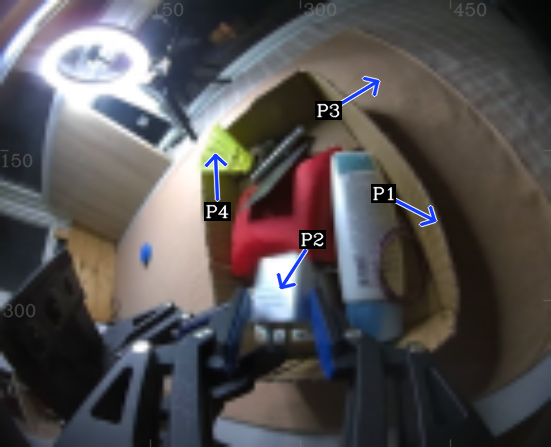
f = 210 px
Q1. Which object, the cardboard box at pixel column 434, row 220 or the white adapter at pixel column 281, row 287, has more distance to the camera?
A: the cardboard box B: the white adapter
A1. B

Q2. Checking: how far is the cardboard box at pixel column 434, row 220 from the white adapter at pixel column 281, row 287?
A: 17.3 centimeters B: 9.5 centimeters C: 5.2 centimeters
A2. B

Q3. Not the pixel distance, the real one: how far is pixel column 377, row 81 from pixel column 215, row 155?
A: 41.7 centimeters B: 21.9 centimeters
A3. B

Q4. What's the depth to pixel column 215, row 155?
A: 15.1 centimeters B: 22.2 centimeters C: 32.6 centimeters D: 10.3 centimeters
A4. B

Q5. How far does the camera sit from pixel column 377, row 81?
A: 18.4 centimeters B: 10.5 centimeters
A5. A

